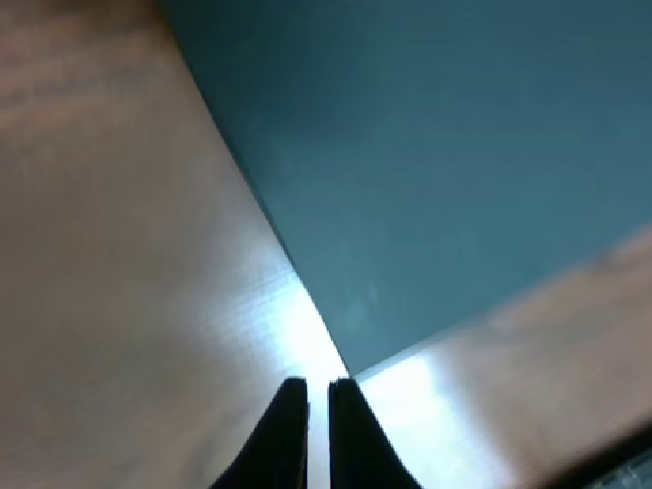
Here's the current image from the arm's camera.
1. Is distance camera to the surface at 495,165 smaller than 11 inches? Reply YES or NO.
YES
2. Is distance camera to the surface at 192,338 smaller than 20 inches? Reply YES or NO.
YES
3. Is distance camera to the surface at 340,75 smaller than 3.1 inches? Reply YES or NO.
NO
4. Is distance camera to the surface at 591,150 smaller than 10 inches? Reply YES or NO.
YES
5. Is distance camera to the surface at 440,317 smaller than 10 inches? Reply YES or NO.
YES
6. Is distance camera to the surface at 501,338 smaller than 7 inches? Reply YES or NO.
NO
